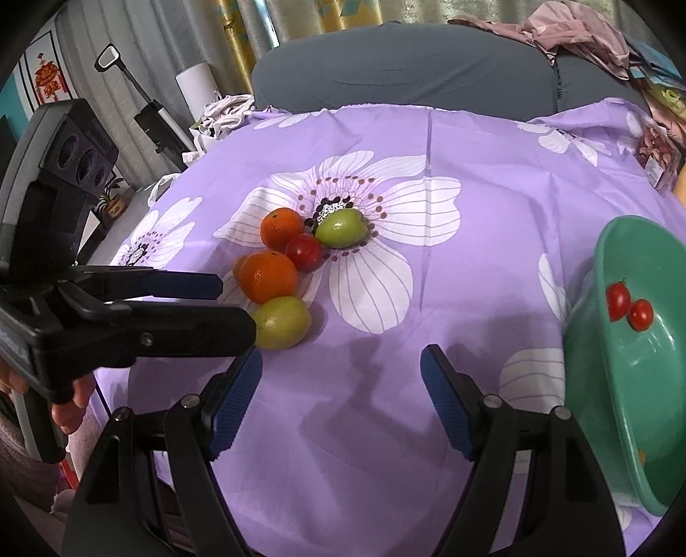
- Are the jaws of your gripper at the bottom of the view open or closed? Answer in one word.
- Open
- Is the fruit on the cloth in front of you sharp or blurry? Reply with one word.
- Sharp
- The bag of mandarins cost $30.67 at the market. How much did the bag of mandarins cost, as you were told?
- The bag of mandarins cost $30.67.
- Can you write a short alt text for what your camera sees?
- Robot grippers reach over a purple floral tablecloth with a small group of fruit and a green container on it.
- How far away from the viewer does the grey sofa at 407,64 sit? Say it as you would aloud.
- forty-one centimetres
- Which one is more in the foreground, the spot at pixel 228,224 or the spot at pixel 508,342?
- the spot at pixel 508,342
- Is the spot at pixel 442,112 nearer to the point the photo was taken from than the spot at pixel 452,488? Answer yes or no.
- no
